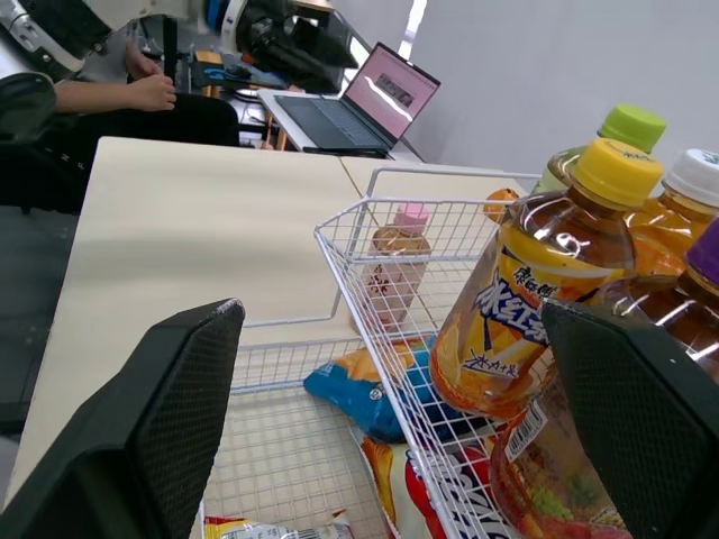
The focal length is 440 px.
- Which lies at a shorter distance from the camera: the laptop at (360, 101) or the spot at (578, 356)?
- The spot at (578, 356).
- I'm trying to figure out if the spot at (335, 142) or the spot at (533, 255) is closer to the camera. Which?
- The spot at (533, 255).
- From where this photo was taken, how far away is the spot at (415, 29), in centimetres?
- 129.6 centimeters.
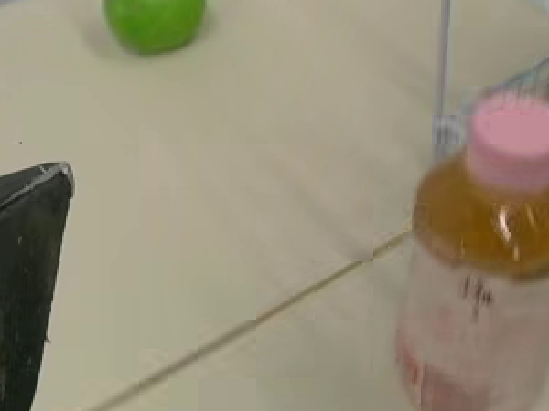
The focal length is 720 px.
- Which lies at a shorter distance from the camera: the spot at (451, 234) or the spot at (193, 269)?
- The spot at (451, 234).
- I'm trying to figure out if the spot at (313, 353) or the pink-capped bottle at (489, 262) is closer to the camera. Which?
- The pink-capped bottle at (489, 262).
- From where this photo was taken, how far away is the spot at (507, 247), in centimetres?
- 23.3 centimeters.
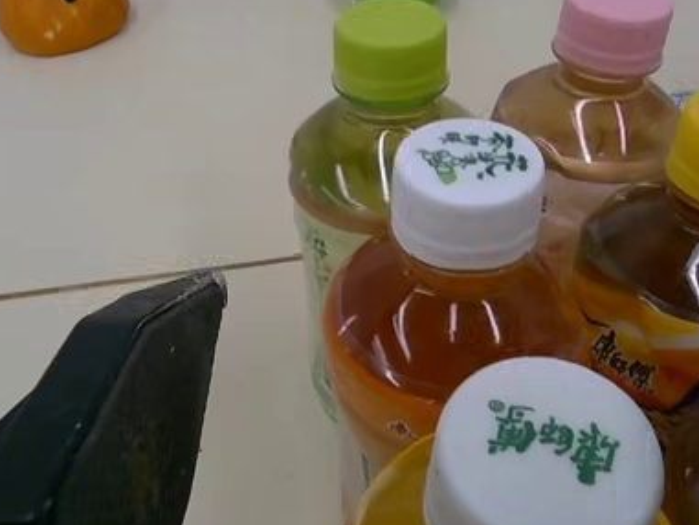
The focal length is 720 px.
- Which lies at a shorter distance from the camera: the white cap at (542, 474) or the spot at (676, 355)?
- The white cap at (542, 474).
- I'm trying to figure out if the spot at (683, 184) or the spot at (173, 481) is closer to the camera. Which?
- The spot at (173, 481).
- From where this photo was taken, how far away is the spot at (356, 331), in centimetres?
- 15.5 centimeters.
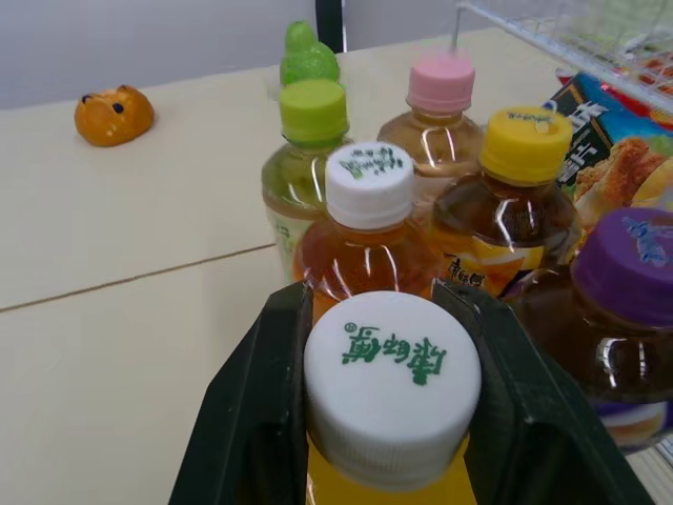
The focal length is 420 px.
- Which lies at a shorter distance from the camera: the spot at (282, 190) or the white cap at (391, 380)?
- The white cap at (391, 380).
- I'm trying to figure out if the spot at (464, 258) or the spot at (611, 347) is closer to the camera. Which?
- The spot at (611, 347).
- From where this photo was taken, how far away is the spot at (572, 95), in centimetres?
- 27.0 centimeters.
